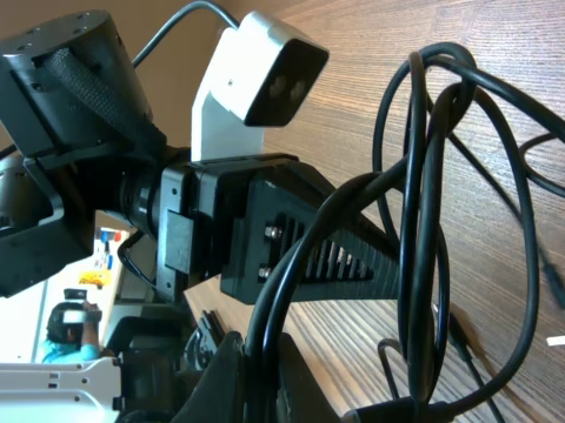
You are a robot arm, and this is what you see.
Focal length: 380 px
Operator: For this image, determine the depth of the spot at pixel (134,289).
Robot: Approximately 93.3 inches.
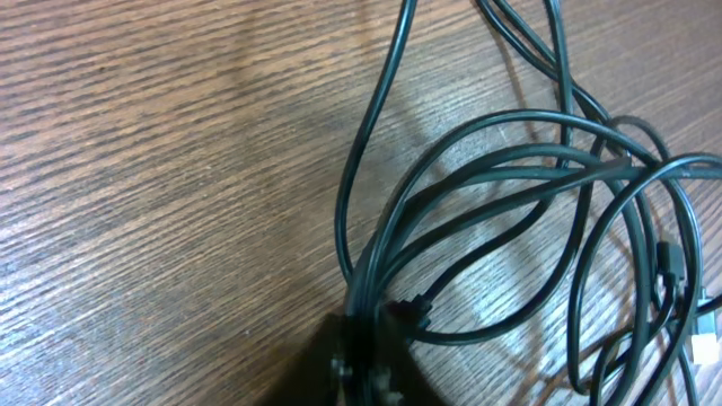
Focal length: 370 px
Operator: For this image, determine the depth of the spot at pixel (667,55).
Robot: Approximately 7.9 inches.
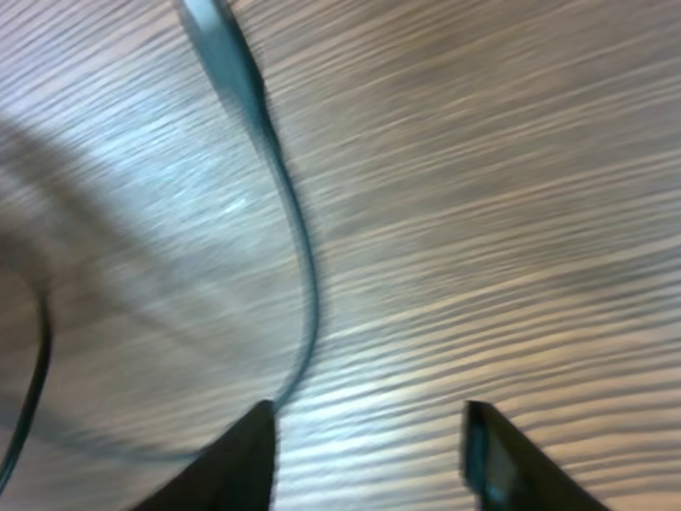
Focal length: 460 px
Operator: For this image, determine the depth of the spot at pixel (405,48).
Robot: Approximately 5.6 inches.
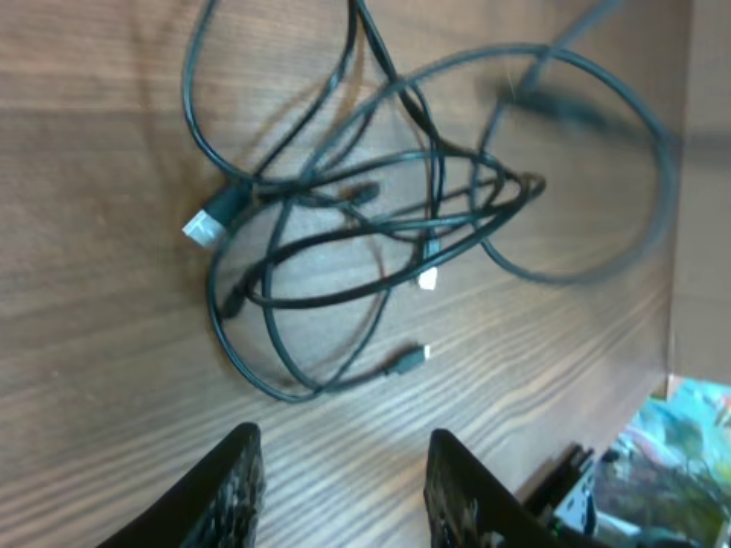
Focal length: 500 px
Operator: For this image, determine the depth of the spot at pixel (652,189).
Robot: Approximately 26.4 inches.
